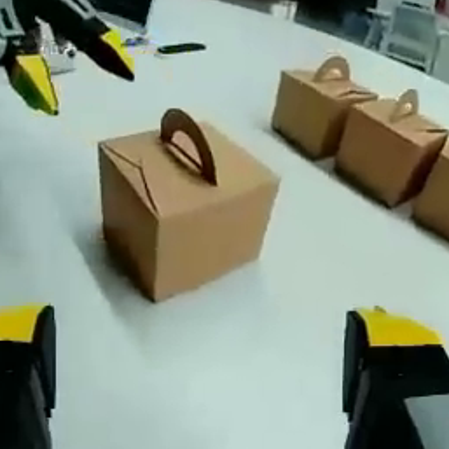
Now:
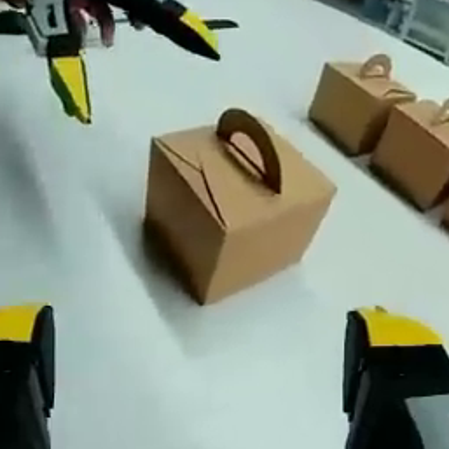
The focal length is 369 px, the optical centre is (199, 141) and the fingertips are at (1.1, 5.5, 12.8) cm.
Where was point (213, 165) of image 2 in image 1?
[153, 162]
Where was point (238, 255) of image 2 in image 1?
[179, 247]
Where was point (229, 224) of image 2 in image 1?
[161, 212]
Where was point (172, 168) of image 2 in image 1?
[113, 168]
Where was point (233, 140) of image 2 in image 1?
[174, 140]
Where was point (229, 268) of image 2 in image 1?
[172, 261]
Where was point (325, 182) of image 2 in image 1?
[267, 173]
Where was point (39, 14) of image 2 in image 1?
out of view
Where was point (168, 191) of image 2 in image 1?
[114, 192]
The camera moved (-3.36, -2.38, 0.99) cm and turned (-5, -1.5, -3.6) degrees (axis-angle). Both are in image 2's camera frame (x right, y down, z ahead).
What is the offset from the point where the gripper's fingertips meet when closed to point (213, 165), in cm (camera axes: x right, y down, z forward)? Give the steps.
Same point in image 1: (153, 162)
Lens distortion: small
Corrected for the turn = (153, 162) rotated by (5, 1.5, 3.6) degrees = (163, 127)
Shift in x = 163 − 213 = -50 px
Pixels from centre = 163 − 199 = -36 px
Depth = (focal length × move right − pixels from centre × move ahead) ÷ shift = (369 × (-3.36) − (-36) × 0.99) ÷ (-50) = (-1239.84 − (-35.64)) ÷ (-50) = -1204.2 ÷ (-50) = 24.1 cm
Right of the camera = (x − centre x) × depth ÷ focal length = (213 − 199) × 24.1 ÷ 369 = 0.9 cm
Down from the camera = (y − centre y) × depth ÷ focal length = (165 − 141) × 24.1 ÷ 369 = 1.6 cm
Offset = (right, down, depth) − fingertips = (0.9, 1.6, 24.1) − (1.1, 5.5, 12.8) = (-0.2, -3.9, 11.3) cm
Between the fingers? no
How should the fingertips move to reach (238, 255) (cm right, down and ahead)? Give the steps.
Same point in image 1: (179, 247)
Lens distortion: small
Corrected for the turn = (179, 247) rotated by (5, 1.5, 3.6) degrees = (184, 212)
Shift in x = 184 − 238 = -54 px
Pixels from centre = 184 − 199 = -15 px
Depth = (focal length × move right − pixels from centre × move ahead) ÷ shift = (369 × (-3.36) − (-15) × 0.99) ÷ (-54) = (-1239.84 − (-14.85)) ÷ (-54) = -1224.99 ÷ (-54) = 22.7 cm
Right of the camera ≈ 2.5 cm
Down from the camera ≈ 7.4 cm
Offset = (right, down, depth) − fingertips = (2.5, 7.4, 22.7) − (1.1, 5.5, 12.8) = (1.4, 1.9, 9.9) cm
Between the fingers? no
